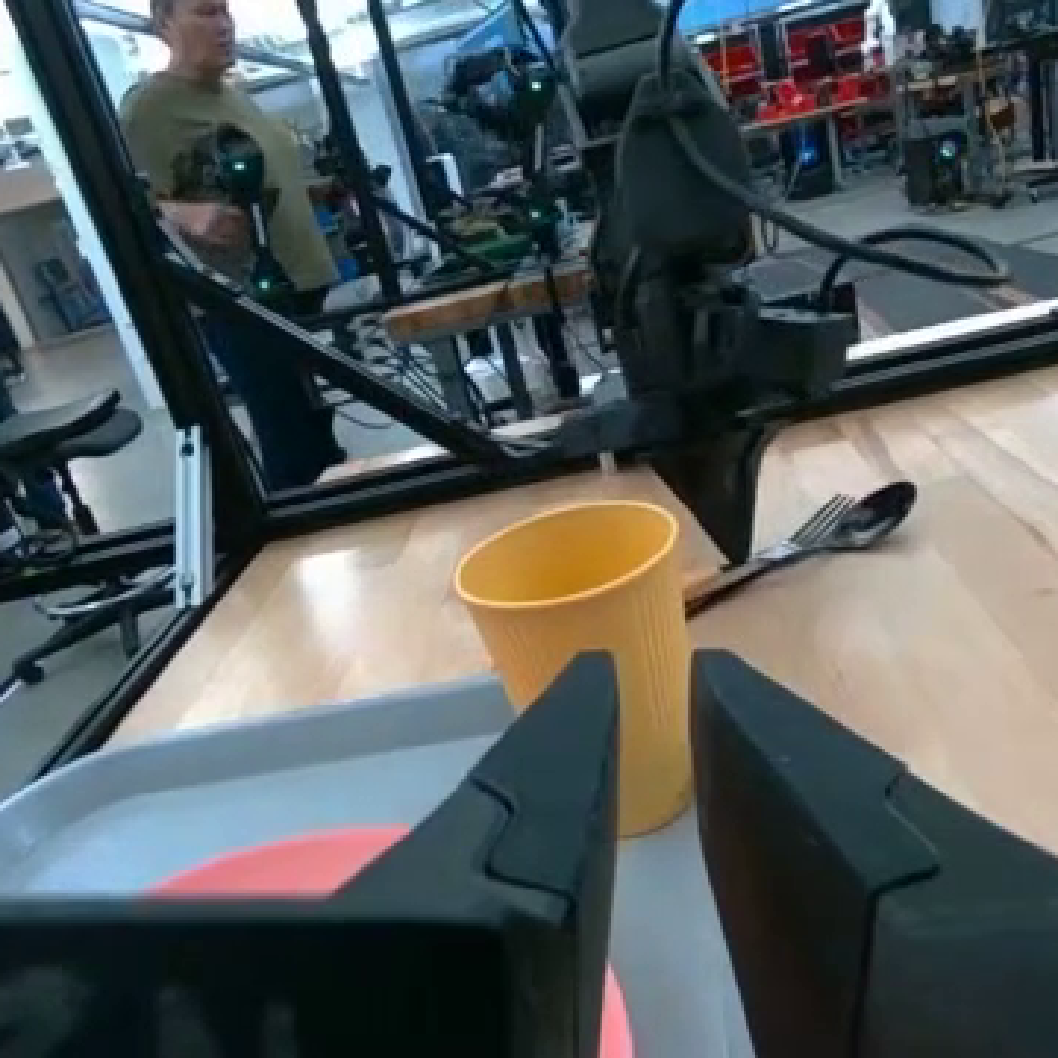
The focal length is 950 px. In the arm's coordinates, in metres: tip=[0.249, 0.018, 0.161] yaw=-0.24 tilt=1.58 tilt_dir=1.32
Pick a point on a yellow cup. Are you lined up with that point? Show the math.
Yellow cup: at (595, 598)
Going straight down, the gripper lands: below the picture
Offset right in the picture ~ -0.023 m
Offset up in the picture ~ 0.199 m
Picture right, in the arm's axes = (cos(yaw), sin(yaw)) = (cos(-0.24), sin(-0.24)) = (0.971, -0.238)
Picture up, in the arm's axes = (-sin(yaw), cos(yaw)) = (0.238, 0.971)
Move = offset right * picture right + offset up * picture up = -0.023 * (0.971, -0.238) + 0.199 * (0.238, 0.971) = (0.025, 0.199) m
Goal = tip + move = (0.249, 0.018) + (0.025, 0.199) = (0.274, 0.217) m
Distance to move = sqrt(0.025**2 + 0.199**2) = 0.201 m
Lined up (within 0.02 m)? 0.201 >= 0.02, so no
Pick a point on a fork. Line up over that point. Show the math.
Fork: at (777, 556)
Going straight down, the gripper lands: below the picture
Offset right in the picture ~ 0.065 m
Offset up in the picture ~ 0.409 m
Picture right, in the arm's axes = (cos(yaw), sin(yaw)) = (cos(-0.24), sin(-0.24)) = (0.971, -0.238)
Picture up, in the arm's axes = (-sin(yaw), cos(yaw)) = (0.238, 0.971)
Move = offset right * picture right + offset up * picture up = 0.065 * (0.971, -0.238) + 0.409 * (0.238, 0.971) = (0.160, 0.382) m
Goal = tip + move = (0.249, 0.018) + (0.160, 0.382) = (0.409, 0.400) m
Distance to move = sqrt(0.160**2 + 0.382**2) = 0.414 m
Lined up to begin with (within 0.02 m)? 0.414 >= 0.02, so no
